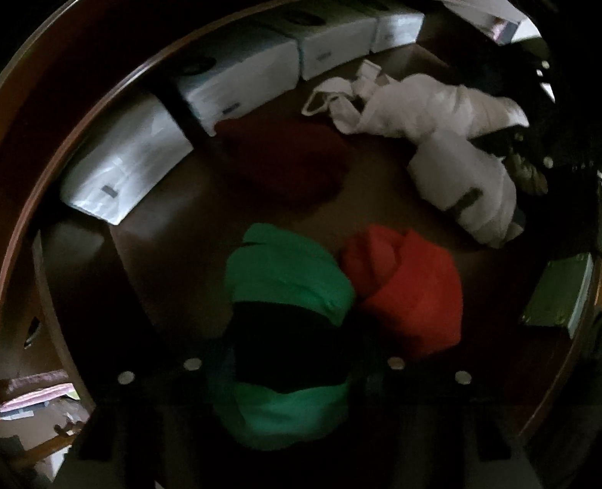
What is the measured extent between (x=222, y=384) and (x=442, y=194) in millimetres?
153

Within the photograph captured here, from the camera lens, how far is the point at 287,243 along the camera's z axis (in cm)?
11.1

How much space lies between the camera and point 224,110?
14.7 centimetres

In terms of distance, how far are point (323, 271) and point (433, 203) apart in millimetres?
92

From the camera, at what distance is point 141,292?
0.449ft

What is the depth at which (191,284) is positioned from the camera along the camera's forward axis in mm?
139

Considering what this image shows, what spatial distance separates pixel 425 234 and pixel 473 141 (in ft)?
0.25

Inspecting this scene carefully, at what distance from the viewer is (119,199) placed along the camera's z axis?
0.13m

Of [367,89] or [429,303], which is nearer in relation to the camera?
[429,303]

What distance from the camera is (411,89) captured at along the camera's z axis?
5.03 inches

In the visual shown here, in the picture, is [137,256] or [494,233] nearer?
[494,233]

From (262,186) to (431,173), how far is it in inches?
4.14

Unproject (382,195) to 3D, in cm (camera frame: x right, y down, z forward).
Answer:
(5.5, -3.3, 15.0)

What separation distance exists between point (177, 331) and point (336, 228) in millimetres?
124

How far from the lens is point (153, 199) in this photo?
15.3cm

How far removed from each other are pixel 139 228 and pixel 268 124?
12.1 centimetres

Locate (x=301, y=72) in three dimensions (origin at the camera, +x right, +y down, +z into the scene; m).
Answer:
(0.001, -0.148, 0.162)

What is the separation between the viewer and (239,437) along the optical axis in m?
0.07

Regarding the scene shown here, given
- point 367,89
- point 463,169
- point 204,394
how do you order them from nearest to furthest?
1. point 204,394
2. point 463,169
3. point 367,89

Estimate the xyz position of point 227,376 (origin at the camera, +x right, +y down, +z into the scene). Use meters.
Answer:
(-0.027, 0.049, 0.075)

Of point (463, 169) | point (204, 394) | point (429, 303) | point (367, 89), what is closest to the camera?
point (204, 394)

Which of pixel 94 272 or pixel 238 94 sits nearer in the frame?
pixel 94 272

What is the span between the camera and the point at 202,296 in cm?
13.7
